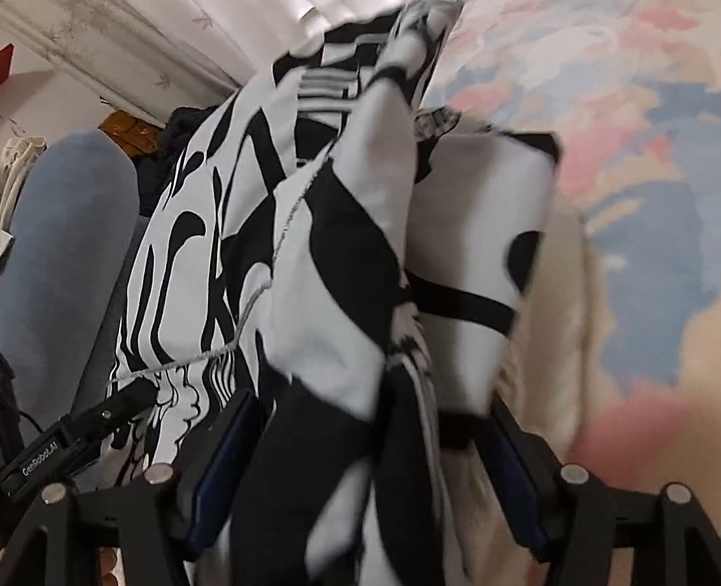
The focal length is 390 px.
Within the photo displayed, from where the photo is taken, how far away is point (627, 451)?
5.46 inches

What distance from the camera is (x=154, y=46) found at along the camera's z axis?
2.929ft

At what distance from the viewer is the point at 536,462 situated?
3.01 inches

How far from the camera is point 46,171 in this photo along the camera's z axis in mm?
494

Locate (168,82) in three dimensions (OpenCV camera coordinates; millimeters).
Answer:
(-630, -687, 1030)

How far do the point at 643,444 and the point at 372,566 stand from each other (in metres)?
0.148

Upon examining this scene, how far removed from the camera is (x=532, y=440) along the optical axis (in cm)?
8.4

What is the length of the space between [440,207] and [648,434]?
0.467 ft

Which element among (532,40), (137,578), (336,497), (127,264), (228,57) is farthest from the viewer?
(228,57)

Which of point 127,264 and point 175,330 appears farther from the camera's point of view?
point 127,264

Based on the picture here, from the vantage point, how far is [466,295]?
0.336ft

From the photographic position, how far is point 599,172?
0.719 feet

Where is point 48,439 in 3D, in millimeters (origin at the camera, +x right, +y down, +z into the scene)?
(-186, 87, 164)

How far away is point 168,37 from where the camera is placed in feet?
2.725

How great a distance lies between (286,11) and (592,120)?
95.7 centimetres

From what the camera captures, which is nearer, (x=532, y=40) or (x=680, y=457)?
(x=680, y=457)

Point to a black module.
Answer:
[46,464]

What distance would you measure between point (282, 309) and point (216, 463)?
0.039 meters
